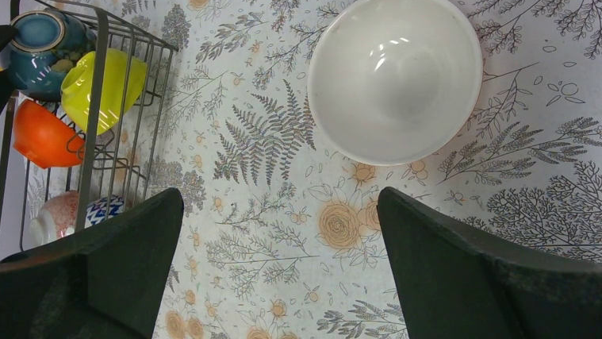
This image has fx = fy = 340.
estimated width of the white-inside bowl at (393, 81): 11 centimetres.
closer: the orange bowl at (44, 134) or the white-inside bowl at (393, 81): The white-inside bowl.
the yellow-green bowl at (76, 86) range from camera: 38 centimetres.
